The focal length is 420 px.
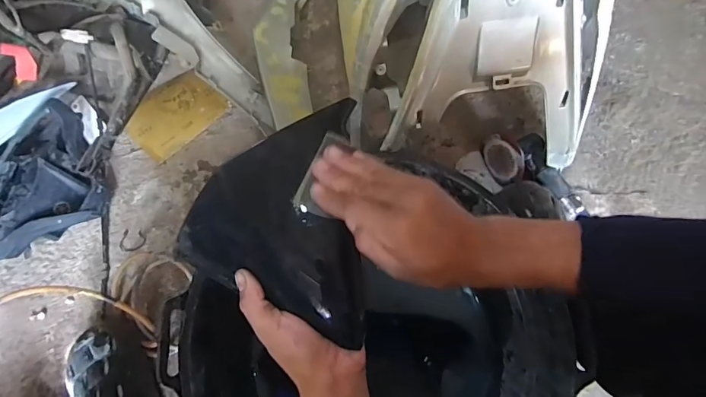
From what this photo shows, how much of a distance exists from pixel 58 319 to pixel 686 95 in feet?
4.05

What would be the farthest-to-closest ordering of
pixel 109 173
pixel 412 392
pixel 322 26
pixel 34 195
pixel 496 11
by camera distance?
pixel 322 26, pixel 109 173, pixel 34 195, pixel 412 392, pixel 496 11

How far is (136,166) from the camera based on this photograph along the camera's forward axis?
2.663ft

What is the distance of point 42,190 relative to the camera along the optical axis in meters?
0.73

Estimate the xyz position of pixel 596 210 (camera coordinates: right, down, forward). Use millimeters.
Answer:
(430, 21, 750)

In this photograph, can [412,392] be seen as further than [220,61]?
No

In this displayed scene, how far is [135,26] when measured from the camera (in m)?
0.75

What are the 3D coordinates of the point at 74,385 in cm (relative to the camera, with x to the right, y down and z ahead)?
(-41.1, 27.6, 62.6)

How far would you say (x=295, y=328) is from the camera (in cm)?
34.0

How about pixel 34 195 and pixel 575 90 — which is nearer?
pixel 575 90

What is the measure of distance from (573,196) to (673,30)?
1.624 feet

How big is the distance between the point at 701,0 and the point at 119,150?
4.195 feet

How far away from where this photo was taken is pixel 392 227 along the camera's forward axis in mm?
306

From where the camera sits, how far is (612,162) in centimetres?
79.2

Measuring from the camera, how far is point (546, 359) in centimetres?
49.7

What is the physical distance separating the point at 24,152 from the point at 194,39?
0.37 meters

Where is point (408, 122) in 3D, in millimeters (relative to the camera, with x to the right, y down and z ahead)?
(76, -105, 585)

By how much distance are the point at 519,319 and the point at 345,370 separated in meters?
0.31

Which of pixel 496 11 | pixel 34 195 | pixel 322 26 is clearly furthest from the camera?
pixel 322 26

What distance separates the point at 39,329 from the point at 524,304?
2.491 feet

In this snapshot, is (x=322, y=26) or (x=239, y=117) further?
(x=322, y=26)

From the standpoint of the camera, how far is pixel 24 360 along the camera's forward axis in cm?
68.5

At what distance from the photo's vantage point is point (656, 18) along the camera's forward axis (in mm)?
910
